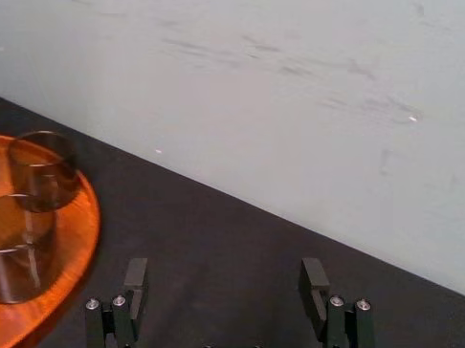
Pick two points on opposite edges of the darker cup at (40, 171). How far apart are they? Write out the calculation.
Real span ≈ 6.2 cm
Edges: (10, 176), (75, 166)
Span in pixels = √((75 − 10)² + (176 − 166)²) = 66 px
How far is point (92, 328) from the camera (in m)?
0.14
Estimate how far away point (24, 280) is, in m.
0.28
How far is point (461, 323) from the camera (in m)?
0.34
